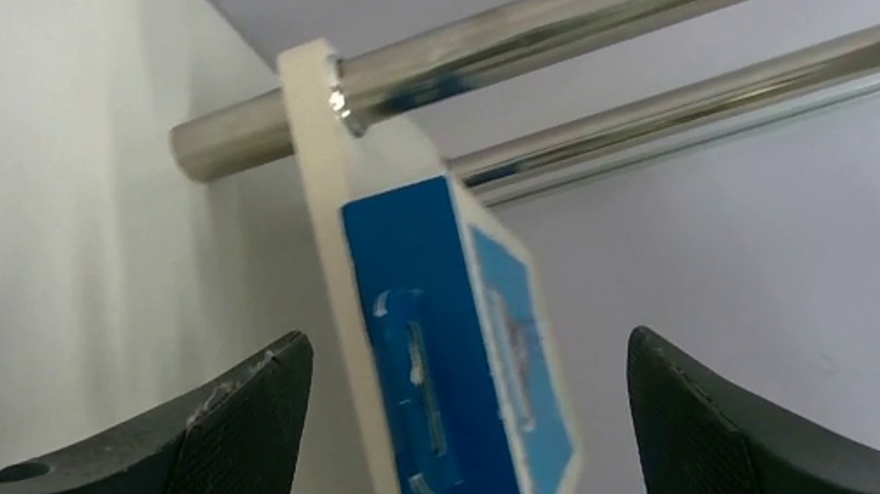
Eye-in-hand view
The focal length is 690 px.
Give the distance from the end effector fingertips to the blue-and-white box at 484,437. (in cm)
roughly 3.8 centimetres

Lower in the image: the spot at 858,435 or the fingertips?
the spot at 858,435

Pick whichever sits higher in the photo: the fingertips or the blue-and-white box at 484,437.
the fingertips

